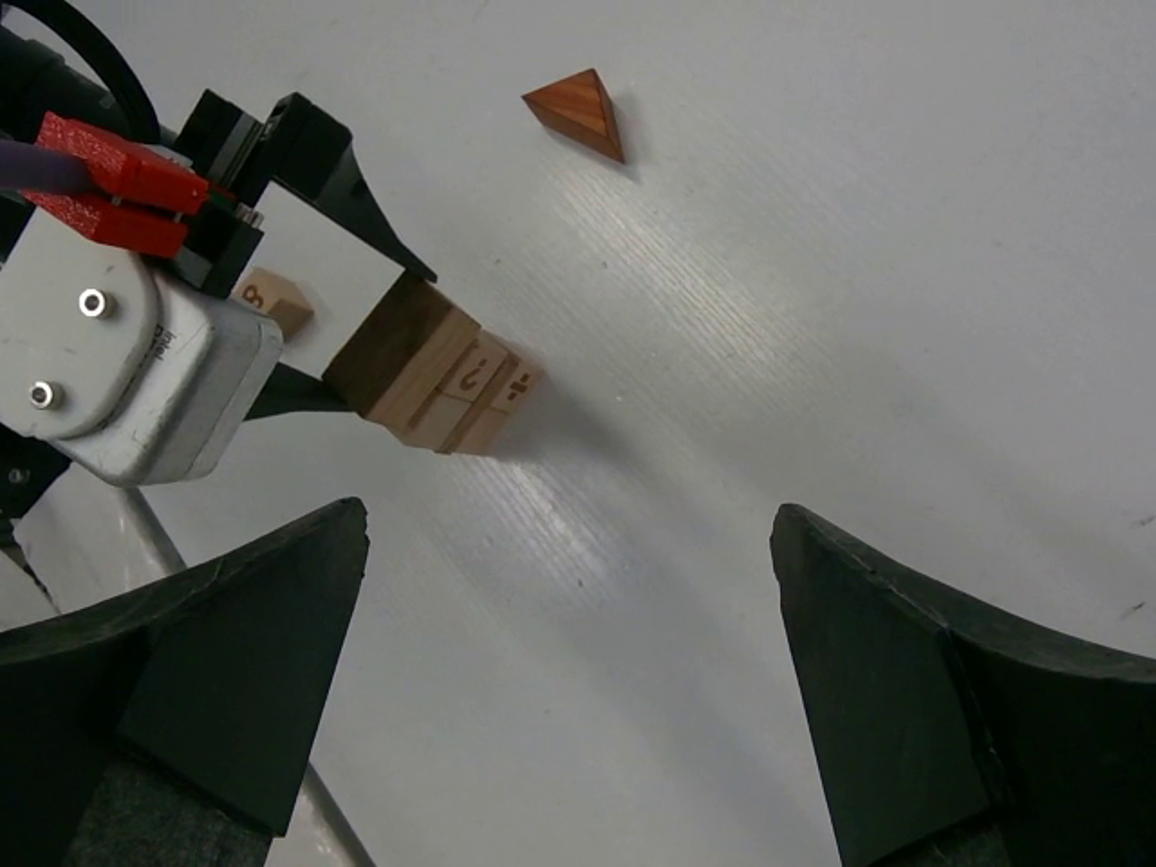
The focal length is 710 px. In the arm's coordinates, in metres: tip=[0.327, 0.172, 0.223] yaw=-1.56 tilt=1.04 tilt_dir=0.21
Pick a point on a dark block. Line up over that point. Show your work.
Dark block: pixel (389, 353)
Where the gripper would land: (724, 522)
Offset right in the image ≈ -0.117 m
Offset up in the image ≈ 0.067 m
Image right, in the arm's axes = (cos(yaw), sin(yaw)) = (cos(-1.56), sin(-1.56)) = (0.011, -1.000)
Image up, in the arm's axes = (-sin(yaw), cos(yaw)) = (1.000, 0.011)
Move = offset right * image right + offset up * image up = -0.117 * (0.011, -1.000) + 0.067 * (1.000, 0.011) = (0.066, 0.118) m
New position = tip + move = (0.327, 0.172) + (0.066, 0.118) = (0.393, 0.290) m
Length of the move = sqrt(0.066^2 + 0.118^2) = 0.135 m
Lined up before the move (within 0.02 m)? 0.135 >= 0.02, so no
